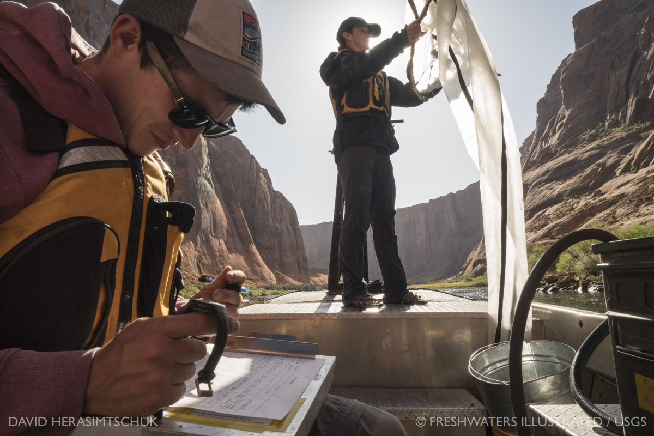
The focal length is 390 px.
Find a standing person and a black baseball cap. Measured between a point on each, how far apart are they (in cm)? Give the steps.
Standing person: pixel (367, 152), depth: about 229.9 cm
Black baseball cap: pixel (358, 22), depth: about 248.0 cm
Gap in the image plane: about 85.4 cm
Depth gap = 248.0 - 229.9 = 18.1 cm
Distance = sqrt(gap in the image plane^2 + depth gap^2) = sqrt(85.4^2 + 18.1^2) = 87.3 cm
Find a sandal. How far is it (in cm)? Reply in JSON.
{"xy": [411, 299], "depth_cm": 204.4}
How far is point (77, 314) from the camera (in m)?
0.842
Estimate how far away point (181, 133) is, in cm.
103.3
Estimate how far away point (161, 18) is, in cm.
97.5
